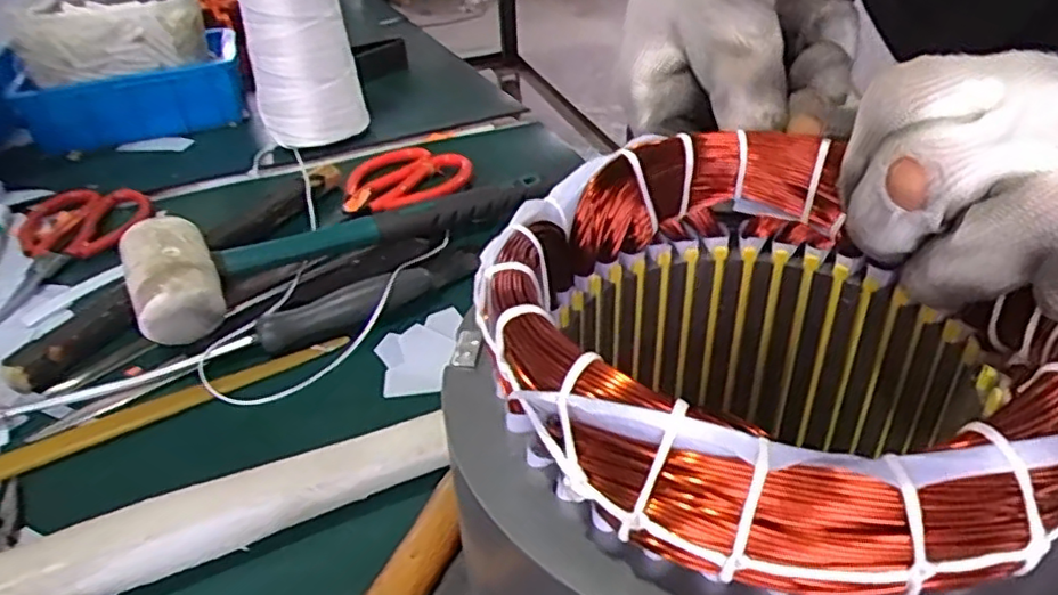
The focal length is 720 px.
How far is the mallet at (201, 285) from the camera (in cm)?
46.8
